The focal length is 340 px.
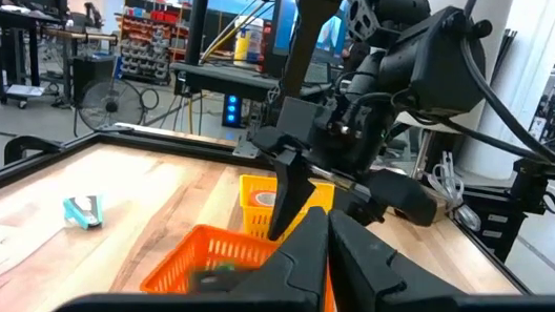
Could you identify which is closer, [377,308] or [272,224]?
[377,308]

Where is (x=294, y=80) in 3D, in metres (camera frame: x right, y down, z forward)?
(0.034, -0.143, 0.647)

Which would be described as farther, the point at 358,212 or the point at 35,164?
the point at 35,164

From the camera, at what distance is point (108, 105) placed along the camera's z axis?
331.1 cm

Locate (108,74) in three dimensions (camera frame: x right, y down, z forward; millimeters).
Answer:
(-1785, -868, 3718)

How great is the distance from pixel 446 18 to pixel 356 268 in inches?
9.61

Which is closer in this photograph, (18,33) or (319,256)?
(319,256)

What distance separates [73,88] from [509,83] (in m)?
4.552

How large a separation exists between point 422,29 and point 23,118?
411.8 centimetres

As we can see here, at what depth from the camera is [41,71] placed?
3890 millimetres

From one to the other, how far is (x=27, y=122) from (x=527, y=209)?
393.7 centimetres

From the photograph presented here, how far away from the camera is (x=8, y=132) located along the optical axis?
3.008 metres

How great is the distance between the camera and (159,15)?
13.545 feet

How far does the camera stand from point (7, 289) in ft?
1.062

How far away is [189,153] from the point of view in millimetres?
749

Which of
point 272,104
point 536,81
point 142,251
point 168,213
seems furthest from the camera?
point 536,81

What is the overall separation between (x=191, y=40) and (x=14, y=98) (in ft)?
11.704

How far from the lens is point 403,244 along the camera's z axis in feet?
1.705

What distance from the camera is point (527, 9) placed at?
3285mm

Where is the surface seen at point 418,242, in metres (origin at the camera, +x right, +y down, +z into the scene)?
(0.228, 0.139, 0.531)

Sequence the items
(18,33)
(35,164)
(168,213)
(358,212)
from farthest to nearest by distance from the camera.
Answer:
(18,33)
(35,164)
(168,213)
(358,212)

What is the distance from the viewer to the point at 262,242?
0.359m

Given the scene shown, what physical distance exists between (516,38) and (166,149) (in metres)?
3.927
